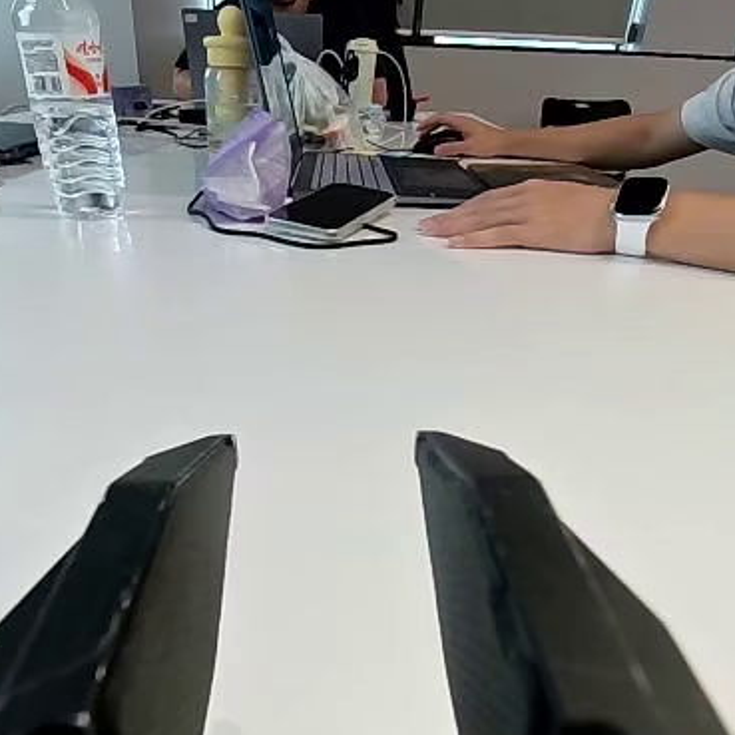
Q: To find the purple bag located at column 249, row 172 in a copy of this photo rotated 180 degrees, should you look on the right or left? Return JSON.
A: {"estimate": "right"}
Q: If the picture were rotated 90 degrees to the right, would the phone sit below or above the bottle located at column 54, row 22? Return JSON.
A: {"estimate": "below"}
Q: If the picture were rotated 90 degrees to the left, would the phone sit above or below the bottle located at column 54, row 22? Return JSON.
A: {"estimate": "above"}
